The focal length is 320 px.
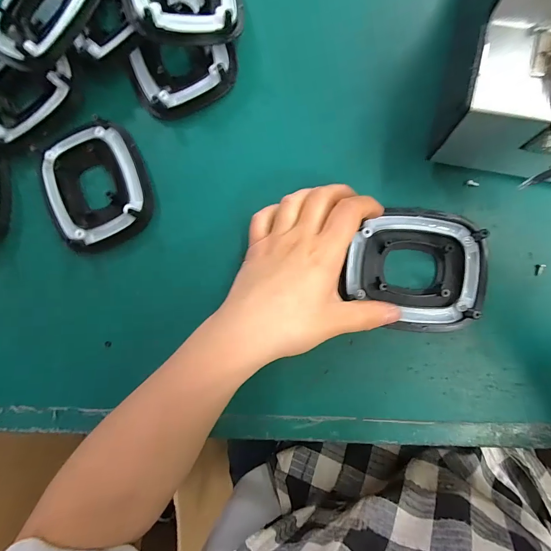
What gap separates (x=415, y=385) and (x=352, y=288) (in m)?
0.09

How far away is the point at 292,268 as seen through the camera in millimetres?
214

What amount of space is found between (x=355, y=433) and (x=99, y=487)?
0.18 m

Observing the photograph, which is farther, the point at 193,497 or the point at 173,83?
the point at 193,497

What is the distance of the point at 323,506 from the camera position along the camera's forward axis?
1.036ft

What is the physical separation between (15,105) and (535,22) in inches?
16.20

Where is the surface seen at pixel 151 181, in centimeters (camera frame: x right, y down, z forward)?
(-10.8, -8.2, 29.0)

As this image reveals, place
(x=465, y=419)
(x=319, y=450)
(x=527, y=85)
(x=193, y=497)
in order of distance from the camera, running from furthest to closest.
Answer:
(x=193, y=497) > (x=319, y=450) > (x=465, y=419) > (x=527, y=85)

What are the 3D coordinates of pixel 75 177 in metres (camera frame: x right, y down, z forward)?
(-0.180, -0.088, 0.300)

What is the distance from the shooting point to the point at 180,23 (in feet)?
0.84

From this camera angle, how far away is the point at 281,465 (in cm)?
35.5

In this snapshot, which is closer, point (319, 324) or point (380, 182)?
point (319, 324)

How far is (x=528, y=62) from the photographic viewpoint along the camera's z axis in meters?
0.18

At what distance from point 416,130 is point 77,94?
303mm

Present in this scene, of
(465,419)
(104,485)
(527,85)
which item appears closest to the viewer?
(527,85)

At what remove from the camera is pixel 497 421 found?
0.24 metres

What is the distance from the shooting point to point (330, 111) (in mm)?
278

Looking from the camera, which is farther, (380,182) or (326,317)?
(380,182)

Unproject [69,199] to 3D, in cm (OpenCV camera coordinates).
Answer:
(-18.4, -6.8, 29.7)

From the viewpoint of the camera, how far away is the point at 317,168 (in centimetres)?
27.7

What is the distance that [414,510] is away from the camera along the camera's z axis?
268mm

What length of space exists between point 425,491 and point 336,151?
31.2 cm

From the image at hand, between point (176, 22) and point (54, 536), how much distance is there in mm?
365
